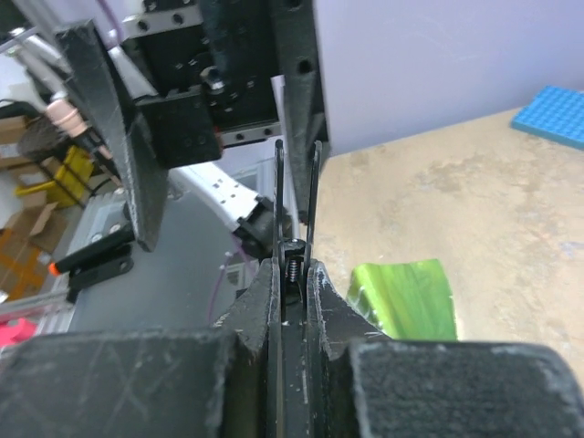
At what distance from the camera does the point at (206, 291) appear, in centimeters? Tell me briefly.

Measured from the camera, the point at (206, 291) is 68.3 cm away.

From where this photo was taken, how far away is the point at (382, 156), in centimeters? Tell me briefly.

The camera sees the point at (382, 156) at a depth of 77.6 cm.

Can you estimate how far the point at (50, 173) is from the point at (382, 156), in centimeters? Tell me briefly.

distance from the point at (382, 156) to the point at (50, 173) is roughly 233.7 cm

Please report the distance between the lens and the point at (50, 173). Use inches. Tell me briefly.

From where the picture was taken, the point at (50, 173) is about 89.8 in away.

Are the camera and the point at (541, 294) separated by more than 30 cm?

yep

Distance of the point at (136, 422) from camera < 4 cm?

yep

